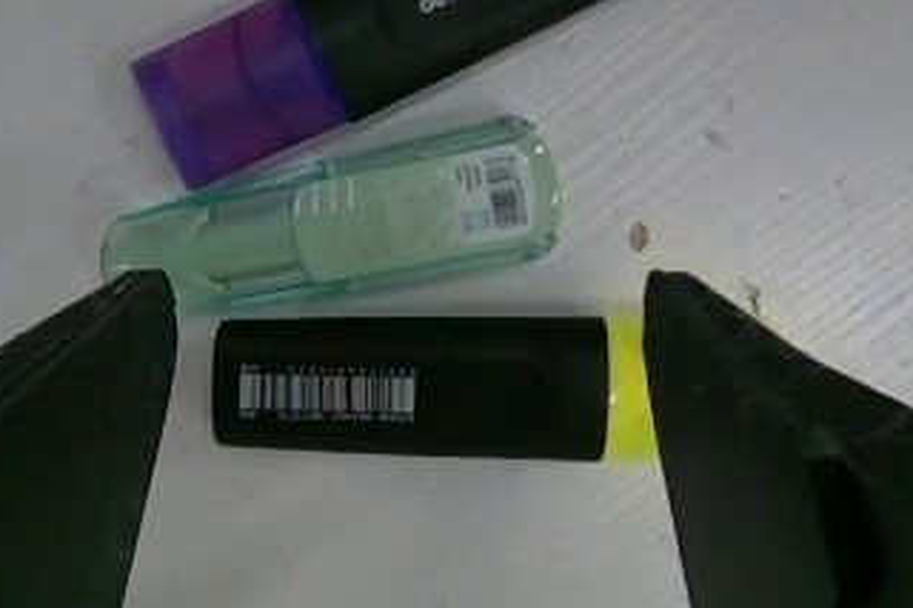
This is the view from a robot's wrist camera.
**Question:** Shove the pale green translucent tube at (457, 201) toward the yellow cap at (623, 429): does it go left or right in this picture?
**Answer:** right

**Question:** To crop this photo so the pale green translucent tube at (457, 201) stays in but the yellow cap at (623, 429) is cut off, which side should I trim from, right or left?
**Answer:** right

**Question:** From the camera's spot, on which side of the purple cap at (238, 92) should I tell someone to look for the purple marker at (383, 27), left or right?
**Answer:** right

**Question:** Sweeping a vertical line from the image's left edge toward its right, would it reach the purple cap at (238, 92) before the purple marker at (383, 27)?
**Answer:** yes

